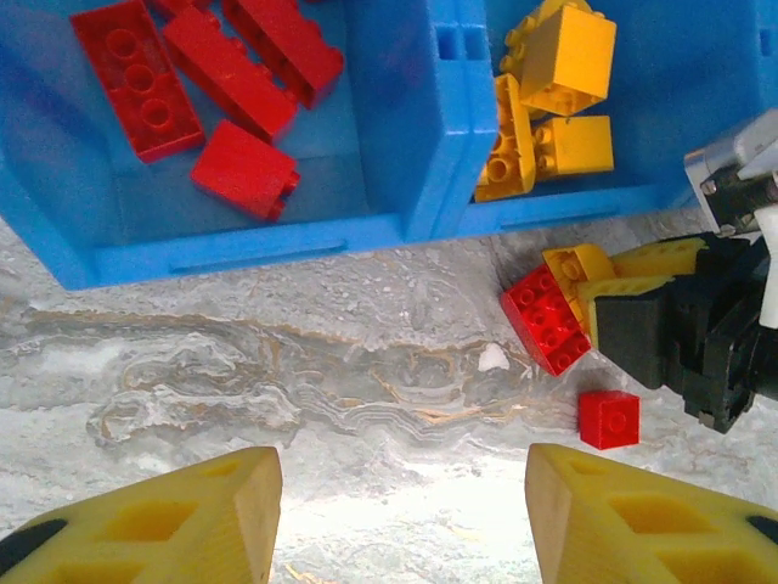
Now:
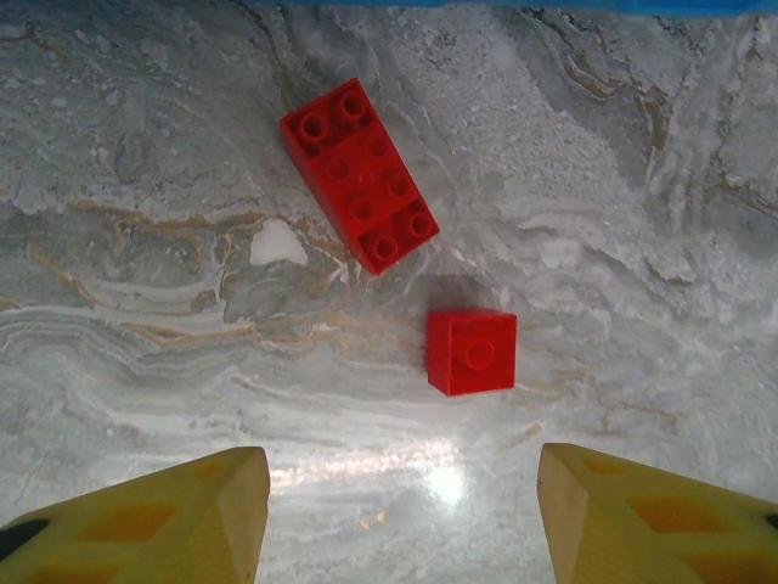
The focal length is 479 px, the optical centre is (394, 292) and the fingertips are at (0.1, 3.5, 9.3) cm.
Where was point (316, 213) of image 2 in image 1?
[513, 338]
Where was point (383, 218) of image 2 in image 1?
[561, 343]
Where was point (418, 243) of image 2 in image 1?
[580, 356]
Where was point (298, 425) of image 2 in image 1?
[504, 469]
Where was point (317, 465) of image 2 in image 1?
[514, 495]
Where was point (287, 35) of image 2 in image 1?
[499, 236]
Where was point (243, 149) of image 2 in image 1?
[476, 303]
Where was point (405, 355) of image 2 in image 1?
[564, 422]
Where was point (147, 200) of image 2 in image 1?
[427, 338]
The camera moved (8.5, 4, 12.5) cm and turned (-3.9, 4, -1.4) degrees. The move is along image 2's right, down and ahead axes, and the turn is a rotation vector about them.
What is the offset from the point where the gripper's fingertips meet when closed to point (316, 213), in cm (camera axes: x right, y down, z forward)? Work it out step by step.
Same point in image 1: (513, 338)
Lens distortion: small
With the camera's turn undone = (513, 338) rotated by (3.9, -4, 1.4) degrees = (477, 307)
Parallax in x = 477 - 316 = 161 px
Pixels from centre = 477 - 394 = 83 px
Depth = (focal length * move right - pixels from centre * move ahead) / parallax = (479 * 8.5 - 83 * 12.5) / 161 = (4071.5 - 1037.5) / 161 = 3034 / 161 = 18.8 cm
Right of the camera = (x - centre x) * depth / focal length = (316 - 394) * 18.8 / 479 = -3.1 cm
Down from the camera = (y - centre y) * depth / focal length = (213 - 292) * 18.8 / 479 = -3.1 cm
Offset = (right, down, depth) - fingertips = (-3.1, -3.1, 18.8) - (0.1, 3.5, 9.3) = (-3.2, -6.6, 9.5) cm
Between the fingers? no
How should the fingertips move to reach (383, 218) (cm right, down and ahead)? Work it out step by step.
Same point in image 1: (561, 343)
Lens distortion: small
With the camera's turn undone = (561, 343) rotated by (3.9, -4, 1.4) degrees = (523, 313)
Parallax in x = 523 - 383 = 140 px
Pixels from centre = 523 - 394 = 129 px
Depth = (focal length * move right - pixels from centre * move ahead) / parallax = (479 * 8.5 - 129 * 12.5) / 140 = (4071.5 - 1612.5) / 140 = 2459 / 140 = 17.6 cm
Right of the camera = (x - centre x) * depth / focal length = (383 - 394) * 17.6 / 479 = -0.4 cm
Down from the camera = (y - centre y) * depth / focal length = (218 - 292) * 17.6 / 479 = -2.7 cm
Offset = (right, down, depth) - fingertips = (-0.4, -2.7, 17.6) - (0.1, 3.5, 9.3) = (-0.5, -6.2, 8.3) cm
Between the fingers? no
